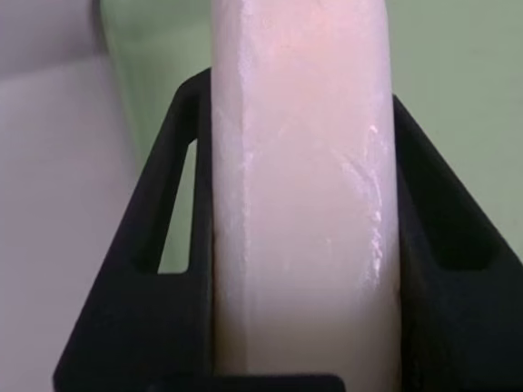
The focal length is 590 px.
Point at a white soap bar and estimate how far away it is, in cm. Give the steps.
Pixel: (303, 110)
Edges: (212, 157), (394, 154)
Size in the image = √((394 − 212)² + (157 − 154)²) = 182 px
Physical size ≈ 2.9 cm
Distance = focal length × physical size ÷ size in the image = 590 × 2.9 ÷ 182 = 9.4 cm
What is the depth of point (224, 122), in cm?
9.3
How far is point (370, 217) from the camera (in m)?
0.088
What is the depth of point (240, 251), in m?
0.086
